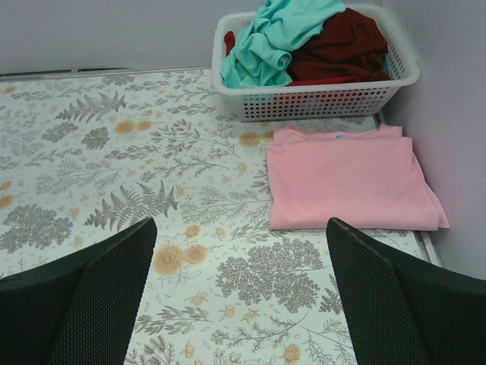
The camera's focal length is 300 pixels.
TCP lateral offset to the pink cloth seen at (x=370, y=185) - right: 204 millimeters
forward gap from the fingertips along the gripper's pointing direction to the pink cloth seen at (x=370, y=185) - 226 millimeters
